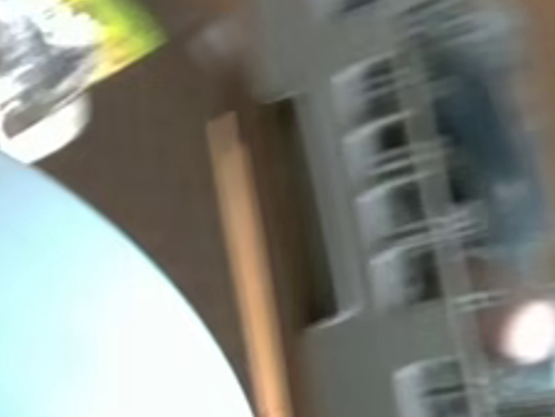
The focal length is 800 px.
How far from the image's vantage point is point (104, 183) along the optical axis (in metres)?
0.37

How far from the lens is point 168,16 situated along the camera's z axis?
17.98 inches

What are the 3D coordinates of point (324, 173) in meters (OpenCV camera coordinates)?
(0.030, -0.022, 0.515)

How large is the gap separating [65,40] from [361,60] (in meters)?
0.24

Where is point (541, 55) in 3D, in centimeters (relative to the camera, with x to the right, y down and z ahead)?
(35.5, -20.6, 108.9)

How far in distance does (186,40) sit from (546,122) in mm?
742

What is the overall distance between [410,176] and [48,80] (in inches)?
10.13

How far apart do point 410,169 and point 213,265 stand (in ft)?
0.47

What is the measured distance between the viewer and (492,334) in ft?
2.05

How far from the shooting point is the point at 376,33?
1.672ft

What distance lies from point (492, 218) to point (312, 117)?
20.7 cm

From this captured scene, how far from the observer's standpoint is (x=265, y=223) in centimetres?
49.8

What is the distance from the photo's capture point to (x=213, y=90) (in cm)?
48.3

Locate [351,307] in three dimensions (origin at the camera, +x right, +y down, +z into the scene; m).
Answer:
(0.046, 0.061, 0.501)

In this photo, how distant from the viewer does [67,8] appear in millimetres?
329

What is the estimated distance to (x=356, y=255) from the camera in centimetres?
50.2

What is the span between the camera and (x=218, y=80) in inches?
19.33
